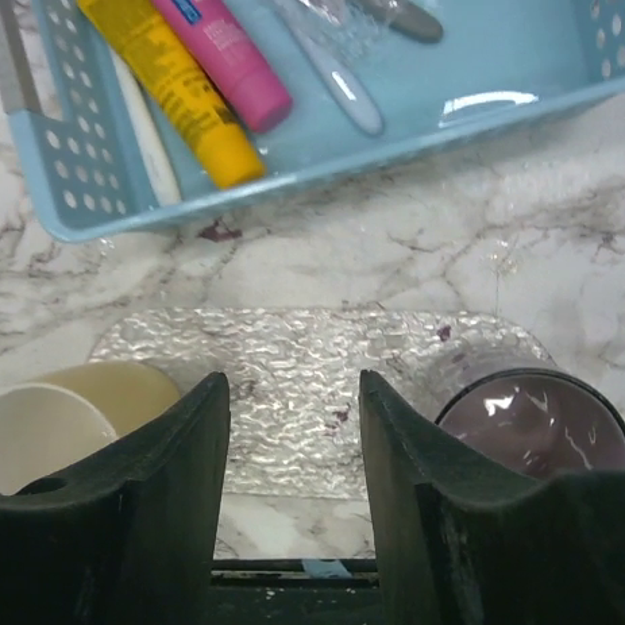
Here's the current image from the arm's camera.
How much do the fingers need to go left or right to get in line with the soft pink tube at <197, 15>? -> Maybe 54 millimeters left.
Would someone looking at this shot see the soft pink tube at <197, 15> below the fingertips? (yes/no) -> No.
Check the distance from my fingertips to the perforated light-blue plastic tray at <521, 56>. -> Roughly 243 millimeters.
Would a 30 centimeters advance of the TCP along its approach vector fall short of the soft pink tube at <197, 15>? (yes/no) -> No
